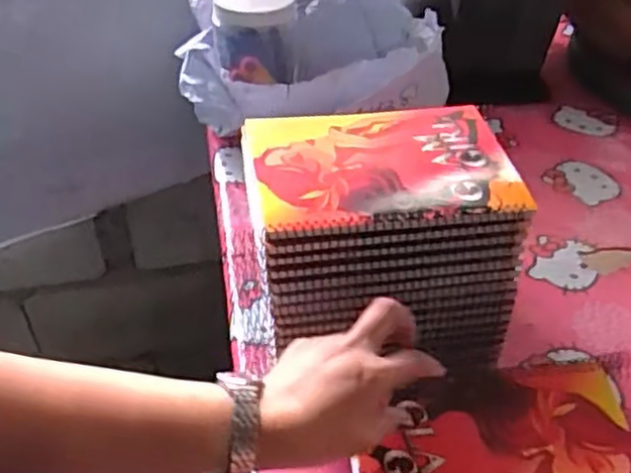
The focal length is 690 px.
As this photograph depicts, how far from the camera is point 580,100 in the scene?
989mm

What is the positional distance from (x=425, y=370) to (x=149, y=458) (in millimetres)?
190

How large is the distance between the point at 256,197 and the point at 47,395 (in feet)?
0.65

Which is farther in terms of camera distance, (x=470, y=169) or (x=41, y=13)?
(x=41, y=13)

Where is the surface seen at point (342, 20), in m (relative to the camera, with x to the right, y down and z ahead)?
(0.034, -0.267, 0.888)

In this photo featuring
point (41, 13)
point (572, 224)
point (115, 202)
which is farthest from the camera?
point (115, 202)

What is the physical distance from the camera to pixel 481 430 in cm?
49.2

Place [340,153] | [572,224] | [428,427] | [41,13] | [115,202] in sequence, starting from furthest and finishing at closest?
[115,202]
[41,13]
[572,224]
[340,153]
[428,427]

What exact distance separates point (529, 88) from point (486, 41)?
14.3 cm

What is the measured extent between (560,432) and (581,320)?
0.602 feet

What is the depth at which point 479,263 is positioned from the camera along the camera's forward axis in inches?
20.85

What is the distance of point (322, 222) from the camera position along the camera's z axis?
49.0 cm

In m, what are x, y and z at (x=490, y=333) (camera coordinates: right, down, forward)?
(0.146, 0.082, 0.575)

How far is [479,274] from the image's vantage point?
53.6cm

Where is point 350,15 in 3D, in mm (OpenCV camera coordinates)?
(44, -273, 887)

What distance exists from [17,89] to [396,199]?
700 mm

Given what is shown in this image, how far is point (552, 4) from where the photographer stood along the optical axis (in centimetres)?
104.5

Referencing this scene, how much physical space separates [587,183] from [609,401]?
1.231 ft

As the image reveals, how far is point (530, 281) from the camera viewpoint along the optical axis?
2.268 feet

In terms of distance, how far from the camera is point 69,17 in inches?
38.54

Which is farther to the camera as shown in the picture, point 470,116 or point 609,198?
point 609,198

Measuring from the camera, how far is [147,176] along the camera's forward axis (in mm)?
1082

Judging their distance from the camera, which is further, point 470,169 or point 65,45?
point 65,45
